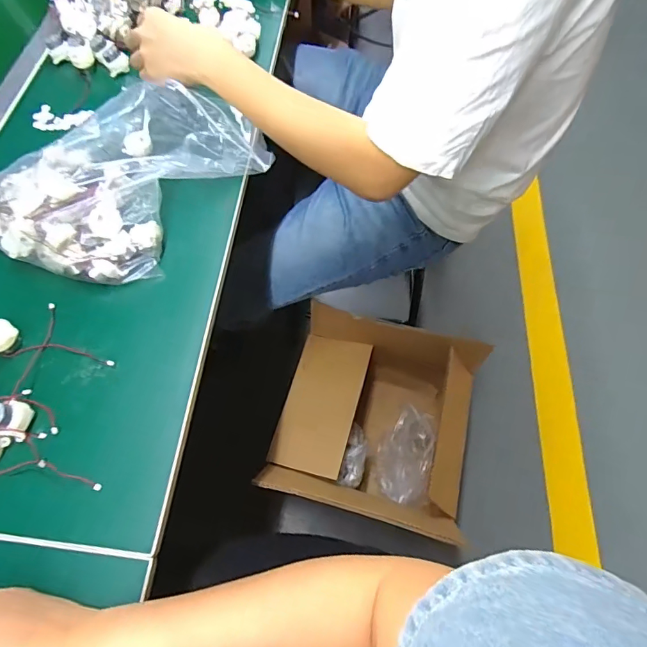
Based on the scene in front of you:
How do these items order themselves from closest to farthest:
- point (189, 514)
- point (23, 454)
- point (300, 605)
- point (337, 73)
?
point (300, 605) < point (23, 454) < point (337, 73) < point (189, 514)

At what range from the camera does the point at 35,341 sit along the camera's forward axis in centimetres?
44.7

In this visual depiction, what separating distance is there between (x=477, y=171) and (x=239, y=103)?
362 millimetres

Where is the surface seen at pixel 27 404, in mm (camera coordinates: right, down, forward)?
(-280, 76, 407)

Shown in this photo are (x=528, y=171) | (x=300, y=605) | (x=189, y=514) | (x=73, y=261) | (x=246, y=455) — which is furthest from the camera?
(x=246, y=455)

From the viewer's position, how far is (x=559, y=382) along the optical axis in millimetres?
1192

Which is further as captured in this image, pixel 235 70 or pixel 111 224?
pixel 235 70

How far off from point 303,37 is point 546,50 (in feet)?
4.24

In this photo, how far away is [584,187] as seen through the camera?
5.598ft

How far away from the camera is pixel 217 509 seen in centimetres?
96.2

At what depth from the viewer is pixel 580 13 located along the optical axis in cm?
44.9

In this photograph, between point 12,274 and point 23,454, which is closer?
point 23,454

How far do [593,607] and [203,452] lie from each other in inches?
34.07

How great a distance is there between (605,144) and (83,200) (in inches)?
71.52

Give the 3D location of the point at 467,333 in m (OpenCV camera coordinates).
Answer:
(0.387, 0.027, 1.221)

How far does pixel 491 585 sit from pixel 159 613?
0.767 ft

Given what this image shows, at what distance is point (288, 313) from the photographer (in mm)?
1087

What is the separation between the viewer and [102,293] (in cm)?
47.1

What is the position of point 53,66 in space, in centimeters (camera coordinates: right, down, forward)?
(-39.9, -37.8, 62.6)

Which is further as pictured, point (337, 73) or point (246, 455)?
point (246, 455)

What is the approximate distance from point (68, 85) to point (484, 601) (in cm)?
80.6

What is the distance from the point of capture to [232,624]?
0.32 meters

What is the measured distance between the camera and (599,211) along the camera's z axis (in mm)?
1700
